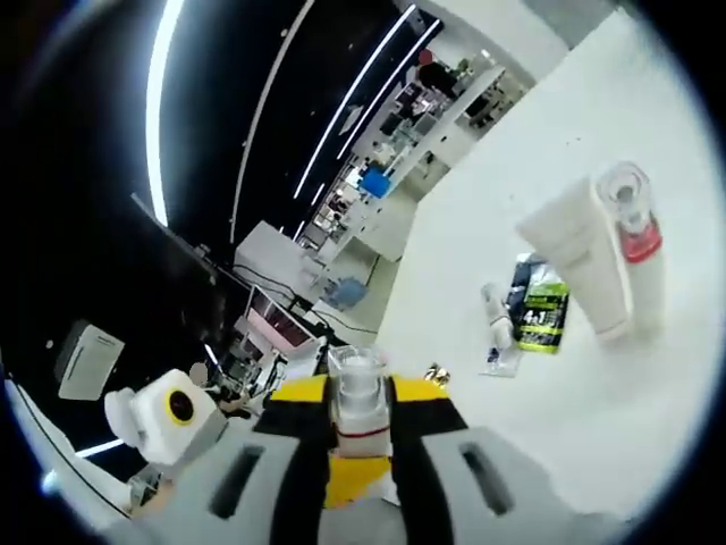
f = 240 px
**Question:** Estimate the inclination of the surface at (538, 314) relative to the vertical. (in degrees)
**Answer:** 88

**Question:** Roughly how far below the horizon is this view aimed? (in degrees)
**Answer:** 12

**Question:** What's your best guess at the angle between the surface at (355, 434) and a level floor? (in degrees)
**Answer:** 73

